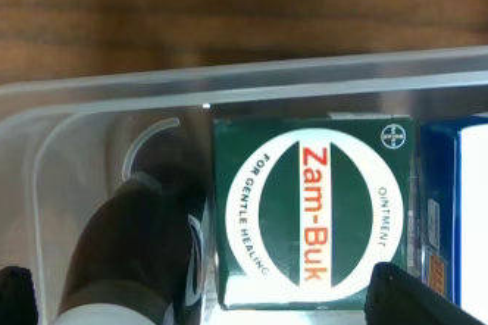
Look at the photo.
1. For this image, determine the depth of the green box located at <313, 172>. [cm]
15.0
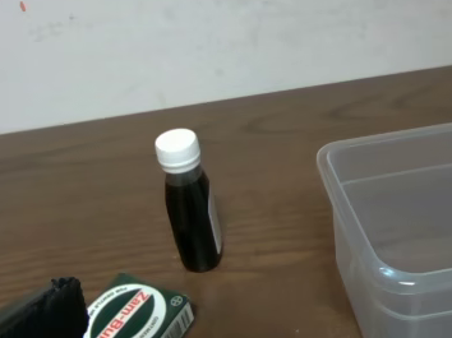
2. For this image, determine the depth of the white cap located at <175, 143>. [cm]
29.8
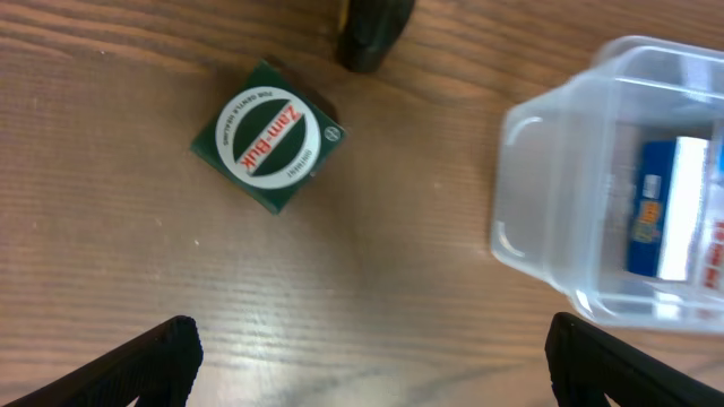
3. For this image, determine the depth of the green box located at <267, 141>. [cm]
20.3
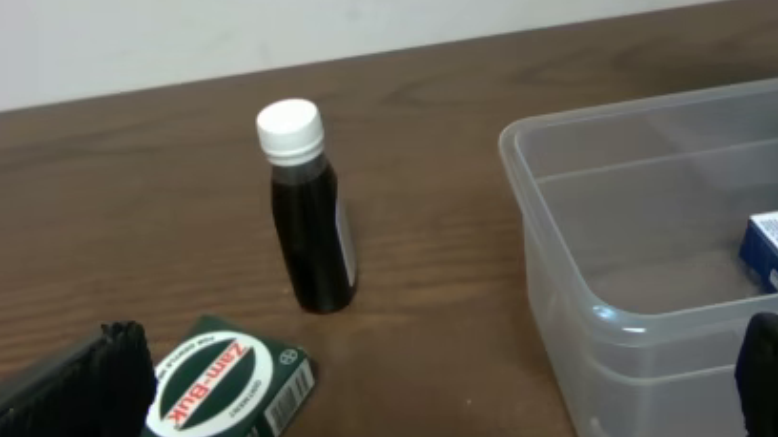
4. For this image, determine the depth of the green box located at <237, 378>. [cm]
26.9
